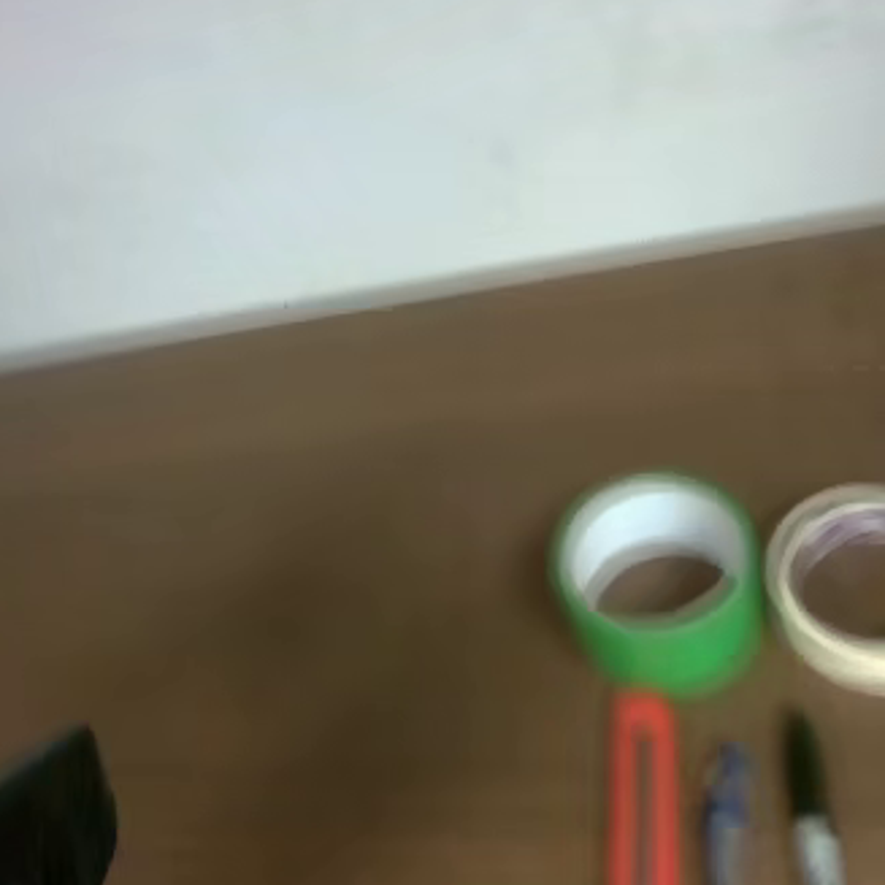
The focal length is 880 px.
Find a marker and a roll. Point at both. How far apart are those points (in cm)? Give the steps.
Marker: pixel (805, 783), depth ≈ 35.2 cm
Roll: pixel (864, 512), depth ≈ 42.6 cm
Gap in the image plane ≈ 11.5 cm
Depth gap = 42.6 - 35.2 = 7.4 cm
Distance = √(gap in the image plane² + depth gap²) = √(11.5² + 7.4²) = 13.7 cm
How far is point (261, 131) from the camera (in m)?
0.57
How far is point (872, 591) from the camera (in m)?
0.41
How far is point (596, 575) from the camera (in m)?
0.44
